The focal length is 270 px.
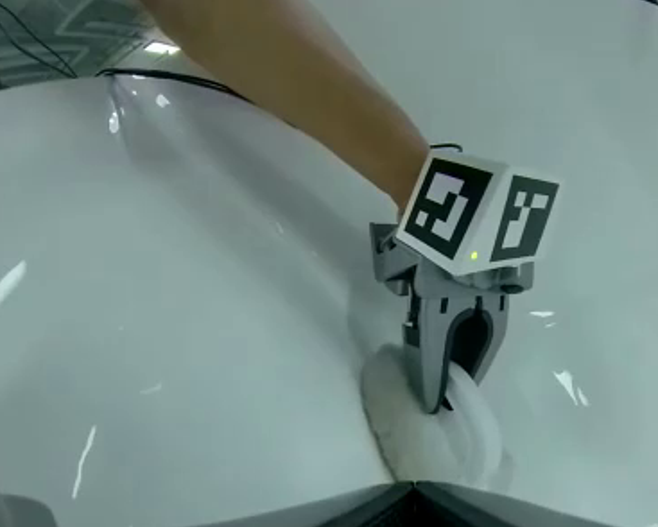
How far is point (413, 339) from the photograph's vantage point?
0.19 metres

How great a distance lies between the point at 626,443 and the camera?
0.477 feet

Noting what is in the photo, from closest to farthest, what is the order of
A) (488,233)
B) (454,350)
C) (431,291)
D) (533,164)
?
(488,233) < (431,291) < (454,350) < (533,164)

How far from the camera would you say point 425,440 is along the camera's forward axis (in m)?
0.18

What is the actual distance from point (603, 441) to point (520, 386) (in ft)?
0.45

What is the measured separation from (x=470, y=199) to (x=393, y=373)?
0.16 metres

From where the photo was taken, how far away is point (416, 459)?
0.18m

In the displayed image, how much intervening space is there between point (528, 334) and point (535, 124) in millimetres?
267

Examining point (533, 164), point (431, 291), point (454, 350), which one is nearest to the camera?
point (431, 291)

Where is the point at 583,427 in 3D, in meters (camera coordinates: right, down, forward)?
(0.295, 0.181, 0.184)

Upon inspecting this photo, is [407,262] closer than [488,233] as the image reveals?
No

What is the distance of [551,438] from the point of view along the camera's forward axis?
19.8 cm

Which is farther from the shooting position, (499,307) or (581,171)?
(581,171)

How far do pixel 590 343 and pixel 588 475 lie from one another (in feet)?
0.60

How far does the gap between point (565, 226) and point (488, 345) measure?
0.23m

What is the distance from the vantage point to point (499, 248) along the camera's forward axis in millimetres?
138

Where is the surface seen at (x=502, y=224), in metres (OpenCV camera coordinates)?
(0.093, -0.027, 0.133)

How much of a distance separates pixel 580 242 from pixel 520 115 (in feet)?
0.63

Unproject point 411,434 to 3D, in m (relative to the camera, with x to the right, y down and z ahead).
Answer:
(0.064, 0.145, 0.192)

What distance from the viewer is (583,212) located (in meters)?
0.27

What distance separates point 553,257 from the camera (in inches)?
11.55

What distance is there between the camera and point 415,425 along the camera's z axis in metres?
0.19

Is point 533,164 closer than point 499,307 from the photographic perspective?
No
